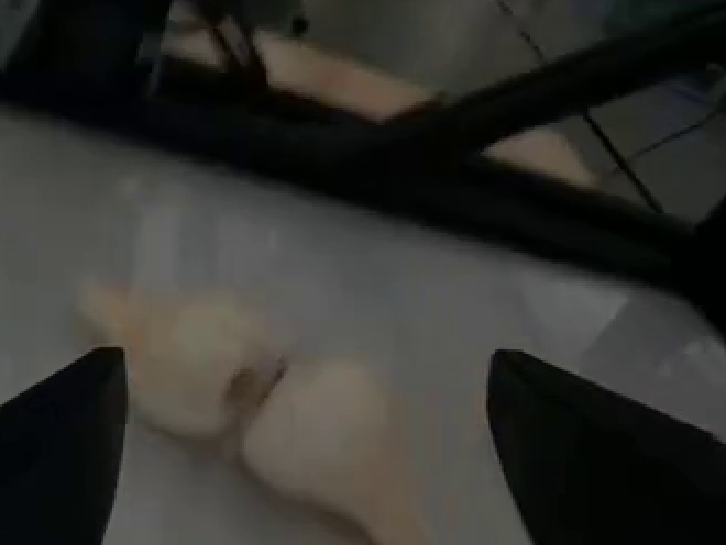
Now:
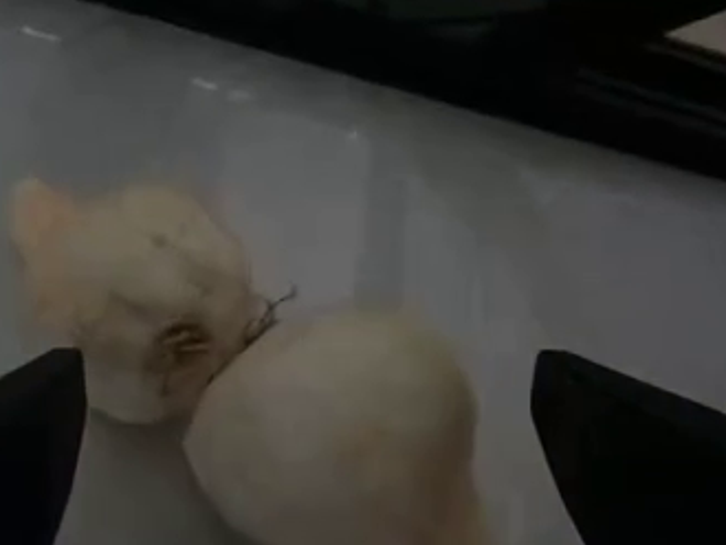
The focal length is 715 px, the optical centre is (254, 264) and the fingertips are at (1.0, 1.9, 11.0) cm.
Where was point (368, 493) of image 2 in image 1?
[364, 458]
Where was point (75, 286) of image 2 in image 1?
[183, 357]
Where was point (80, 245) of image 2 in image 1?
[177, 336]
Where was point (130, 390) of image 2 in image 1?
[214, 418]
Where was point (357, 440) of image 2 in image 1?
[358, 430]
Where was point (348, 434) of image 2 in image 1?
[353, 427]
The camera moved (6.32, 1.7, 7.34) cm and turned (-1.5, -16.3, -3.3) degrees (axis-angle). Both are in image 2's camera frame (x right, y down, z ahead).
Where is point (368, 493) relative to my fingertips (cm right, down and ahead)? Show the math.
Same point in image 1: (364, 458)
Lens distortion: small
With the camera's turn undone = (364, 458) rotated by (1.5, 16.3, 3.3) degrees = (574, 467)
Parallax in x = 574 - 368 = 206 px
Pixels from centre = 574 - 254 = 320 px
Depth = (focal length * move right - pixels from centre * move ahead) / parallax = (715 * 6.32 - 320 * 7.34) / 206 = (4518.8 - 2348.8) / 206 = 2170 / 206 = 10.5 cm
Right of the camera = (x - centre x) * depth / focal length = (368 - 254) * 10.5 / 715 = 1.7 cm
Down from the camera = (y - centre y) * depth / focal length = (493 - 264) * 10.5 / 715 = 3.4 cm
From the fingertips = (right, down, depth) - fingertips = (1.7, 3.4, 10.5) - (1.0, 1.9, 11.0) = (0.7, 1.5, -0.5) cm
Would closing now pinch that exact spot? maybe
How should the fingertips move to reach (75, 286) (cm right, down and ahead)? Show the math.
Same point in image 1: (183, 357)
Lens distortion: small
With the camera's turn undone = (183, 357) rotated by (1.5, 16.3, 3.3) degrees = (383, 341)
Parallax in x = 383 - 75 = 308 px
Pixels from centre = 383 - 254 = 129 px
Depth = (focal length * move right - pixels from centre * move ahead) / parallax = (715 * 6.32 - 129 * 7.34) / 308 = (4518.8 - 946.86) / 308 = 3571.94 / 308 = 11.6 cm
Right of the camera = (x - centre x) * depth / focal length = (75 - 254) * 11.6 / 715 = -2.9 cm
Down from the camera = (y - centre y) * depth / focal length = (286 - 264) * 11.6 / 715 = 0.4 cm
From the fingertips = (right, down, depth) - fingertips = (-2.9, 0.4, 11.6) - (1.0, 1.9, 11.0) = (-3.9, -1.5, 0.6) cm
Would closing now pinch that exact spot? maybe
